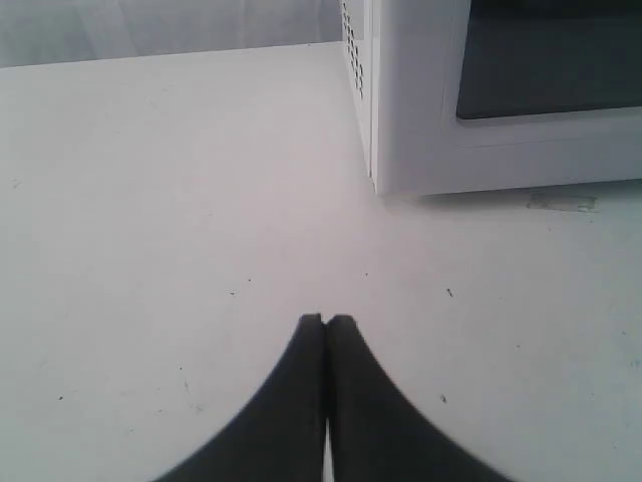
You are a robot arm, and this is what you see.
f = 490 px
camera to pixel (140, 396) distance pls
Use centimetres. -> About 26.6 cm.
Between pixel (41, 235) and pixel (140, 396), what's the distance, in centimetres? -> About 18.6 cm.
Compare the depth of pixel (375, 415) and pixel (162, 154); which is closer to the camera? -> Pixel (375, 415).
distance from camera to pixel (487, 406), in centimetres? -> About 25.2 cm.
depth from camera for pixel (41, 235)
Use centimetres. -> About 38.3 cm.
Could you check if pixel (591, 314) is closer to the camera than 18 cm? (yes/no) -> No.
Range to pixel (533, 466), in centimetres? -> About 22.8 cm.
